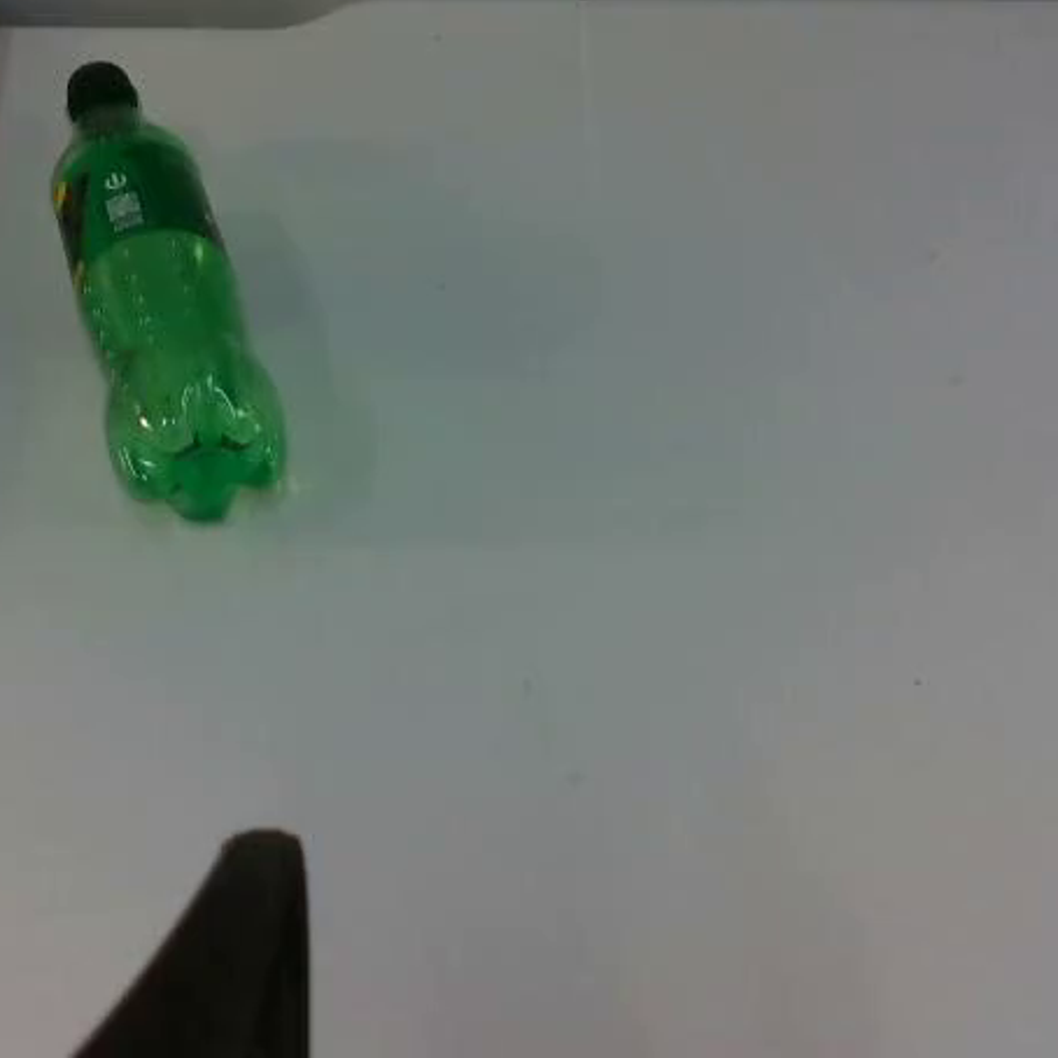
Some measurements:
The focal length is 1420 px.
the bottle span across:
0.056 metres
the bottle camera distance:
0.476 metres
